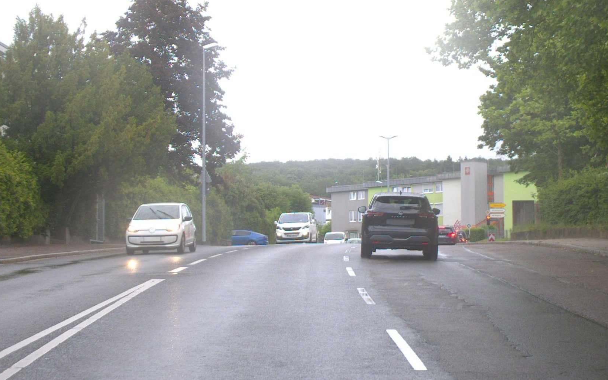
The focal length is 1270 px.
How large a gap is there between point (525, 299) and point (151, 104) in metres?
32.2

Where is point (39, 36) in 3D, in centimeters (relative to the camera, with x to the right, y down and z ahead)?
(-951, -548, 4545)

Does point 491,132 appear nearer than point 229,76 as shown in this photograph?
Yes

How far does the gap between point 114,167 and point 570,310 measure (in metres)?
29.9

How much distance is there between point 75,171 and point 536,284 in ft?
81.9

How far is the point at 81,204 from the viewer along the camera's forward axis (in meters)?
48.4

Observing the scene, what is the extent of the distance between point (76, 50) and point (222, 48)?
27374 millimetres

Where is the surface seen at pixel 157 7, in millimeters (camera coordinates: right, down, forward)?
(-8118, -10043, 70067)

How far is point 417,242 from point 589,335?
52.7 ft

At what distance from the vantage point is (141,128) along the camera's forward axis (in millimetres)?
44190

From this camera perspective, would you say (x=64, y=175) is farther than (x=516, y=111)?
No

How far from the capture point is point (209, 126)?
251 feet

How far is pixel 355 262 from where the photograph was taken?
25.8m

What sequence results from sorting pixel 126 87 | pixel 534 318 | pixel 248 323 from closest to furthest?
pixel 248 323, pixel 534 318, pixel 126 87

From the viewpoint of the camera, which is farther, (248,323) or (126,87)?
(126,87)

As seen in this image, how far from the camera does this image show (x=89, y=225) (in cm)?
4898

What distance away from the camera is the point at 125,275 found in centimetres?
2142

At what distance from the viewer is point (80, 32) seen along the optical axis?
44.6m

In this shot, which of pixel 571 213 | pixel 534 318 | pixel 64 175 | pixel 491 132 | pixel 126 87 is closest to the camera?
pixel 534 318

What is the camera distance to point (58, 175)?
44.1 meters

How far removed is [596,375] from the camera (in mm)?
10154

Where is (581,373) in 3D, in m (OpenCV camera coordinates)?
(2.23, 1.47, 10.24)

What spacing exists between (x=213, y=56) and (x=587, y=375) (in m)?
62.5
